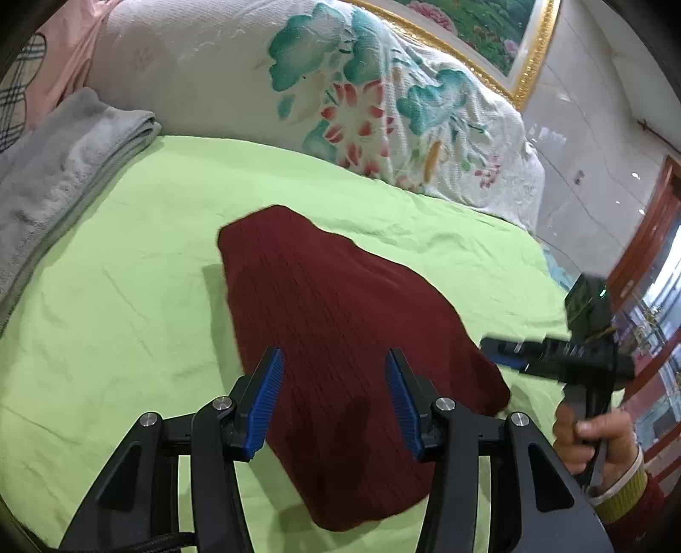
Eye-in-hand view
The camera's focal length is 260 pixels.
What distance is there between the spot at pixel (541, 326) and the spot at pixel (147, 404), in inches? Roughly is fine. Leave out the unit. 24
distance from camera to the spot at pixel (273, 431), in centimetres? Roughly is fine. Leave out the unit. 13
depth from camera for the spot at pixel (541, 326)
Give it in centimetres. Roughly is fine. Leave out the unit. 40
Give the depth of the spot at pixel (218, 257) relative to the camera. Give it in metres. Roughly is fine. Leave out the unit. 0.26
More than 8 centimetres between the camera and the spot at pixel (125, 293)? yes
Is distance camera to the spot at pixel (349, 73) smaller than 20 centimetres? no
